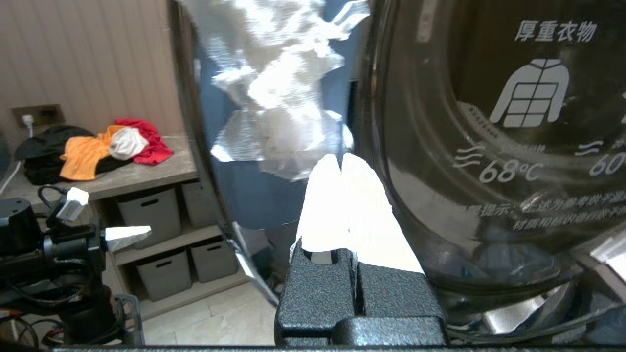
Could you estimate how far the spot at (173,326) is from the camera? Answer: 170.7cm
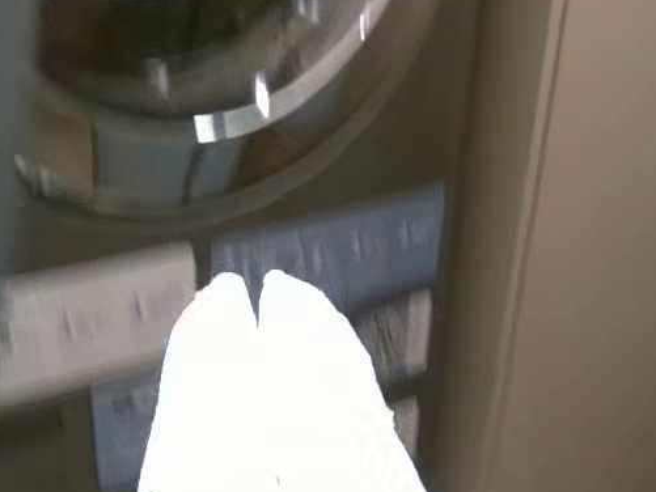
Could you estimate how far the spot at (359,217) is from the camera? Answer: 81.6cm
